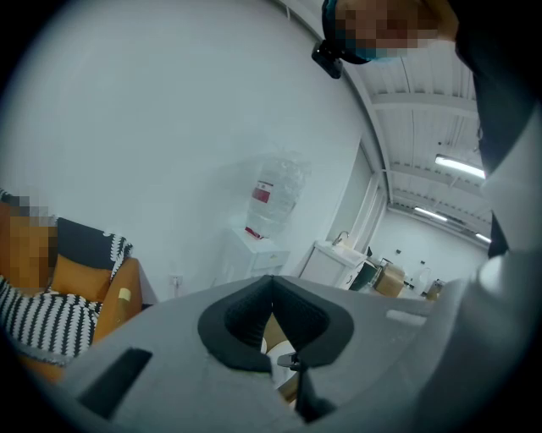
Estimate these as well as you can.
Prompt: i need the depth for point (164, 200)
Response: 0.548 metres

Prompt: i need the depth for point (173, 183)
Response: 0.548 metres

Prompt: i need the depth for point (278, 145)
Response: 0.805 metres

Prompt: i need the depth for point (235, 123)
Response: 0.614 metres

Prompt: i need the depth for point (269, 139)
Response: 0.758 metres

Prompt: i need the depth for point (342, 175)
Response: 1.405 metres

